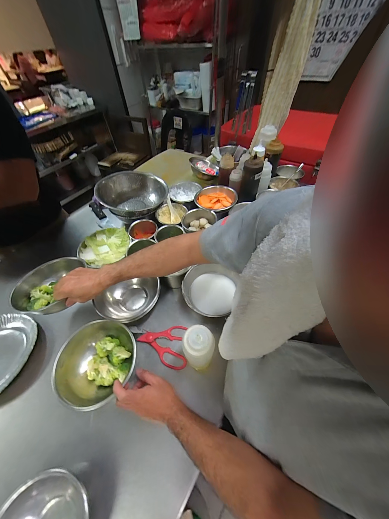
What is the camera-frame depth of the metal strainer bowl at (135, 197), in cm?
72.1
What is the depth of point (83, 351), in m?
0.385
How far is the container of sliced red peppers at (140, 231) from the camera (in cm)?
64.9
